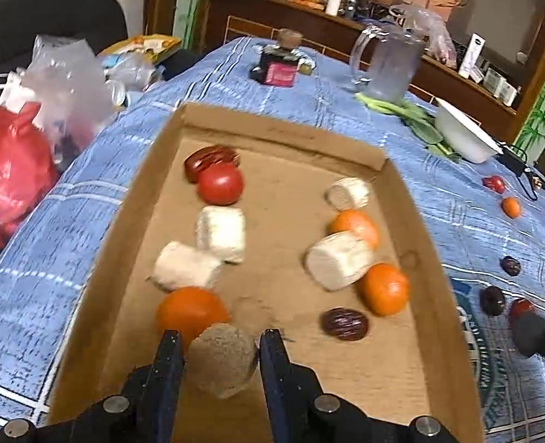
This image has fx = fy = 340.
**Question:** Depth order question: does the point at (133,244) come after the point at (252,432) going away from the camera?
**Answer:** yes

**Question:** Depth order question: does the point at (10,139) come after the point at (511,247) going away from the camera?
**Answer:** yes

**Question:** Depth order question: does the point at (380,205) come after the point at (206,301) going away from the camera?
**Answer:** yes

**Question:** Report the point-to-point distance between the point at (135,125) and the point at (206,301). In meters, please. A rough figure will do. Digits only.
**Answer:** 0.22

**Question:** what depth is the point at (135,125) at
In meters, please. A rough figure will do. Digits only.
**Answer:** 0.29

